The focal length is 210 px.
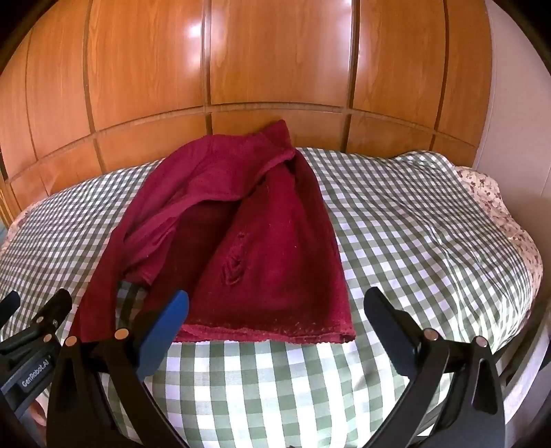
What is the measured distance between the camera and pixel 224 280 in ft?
0.662

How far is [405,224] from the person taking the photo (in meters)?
0.357

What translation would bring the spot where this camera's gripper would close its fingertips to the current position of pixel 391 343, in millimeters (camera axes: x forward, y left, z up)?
(-56, -50, -14)

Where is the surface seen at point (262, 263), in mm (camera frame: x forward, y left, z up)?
(221, 14, -37)

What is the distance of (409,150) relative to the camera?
59.1 centimetres

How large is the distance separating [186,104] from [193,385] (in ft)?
1.919

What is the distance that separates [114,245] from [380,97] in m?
0.707

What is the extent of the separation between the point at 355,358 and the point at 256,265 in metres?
0.144

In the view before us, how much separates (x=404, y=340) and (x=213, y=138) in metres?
0.480

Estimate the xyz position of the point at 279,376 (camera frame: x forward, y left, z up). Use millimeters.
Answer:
(161, -3, -136)

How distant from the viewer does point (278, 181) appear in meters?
0.349

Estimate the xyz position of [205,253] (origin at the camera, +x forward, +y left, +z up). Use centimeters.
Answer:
(28.2, 9.7, -3.4)

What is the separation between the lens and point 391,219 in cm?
36.9

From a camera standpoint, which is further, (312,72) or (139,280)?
(312,72)

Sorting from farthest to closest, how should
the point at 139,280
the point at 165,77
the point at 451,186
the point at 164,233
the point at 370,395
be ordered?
the point at 451,186
the point at 165,77
the point at 164,233
the point at 139,280
the point at 370,395

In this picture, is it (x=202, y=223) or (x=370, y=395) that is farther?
(x=202, y=223)

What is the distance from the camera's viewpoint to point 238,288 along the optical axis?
196 mm

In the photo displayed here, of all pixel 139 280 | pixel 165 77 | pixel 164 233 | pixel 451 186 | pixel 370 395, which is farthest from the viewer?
pixel 451 186

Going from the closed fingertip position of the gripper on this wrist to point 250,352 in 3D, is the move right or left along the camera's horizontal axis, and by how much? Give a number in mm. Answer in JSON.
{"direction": "left", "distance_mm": 26}

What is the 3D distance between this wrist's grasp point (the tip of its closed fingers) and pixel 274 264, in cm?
9.3

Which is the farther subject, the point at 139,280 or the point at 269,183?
the point at 269,183

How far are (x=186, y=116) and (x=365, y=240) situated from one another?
522mm

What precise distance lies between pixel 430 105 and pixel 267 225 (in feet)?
2.247

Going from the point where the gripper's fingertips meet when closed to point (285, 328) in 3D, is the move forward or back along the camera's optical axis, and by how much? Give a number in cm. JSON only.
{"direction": "forward", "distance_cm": 2.4}

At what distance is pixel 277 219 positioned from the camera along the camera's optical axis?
0.909ft

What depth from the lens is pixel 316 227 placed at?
0.270 metres

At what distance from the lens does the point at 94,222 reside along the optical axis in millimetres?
354
